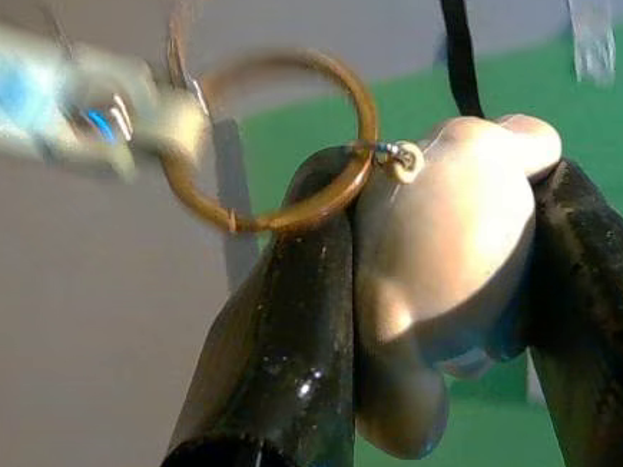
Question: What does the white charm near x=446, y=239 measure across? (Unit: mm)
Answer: 20 mm

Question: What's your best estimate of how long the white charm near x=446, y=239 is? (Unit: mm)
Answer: 46 mm

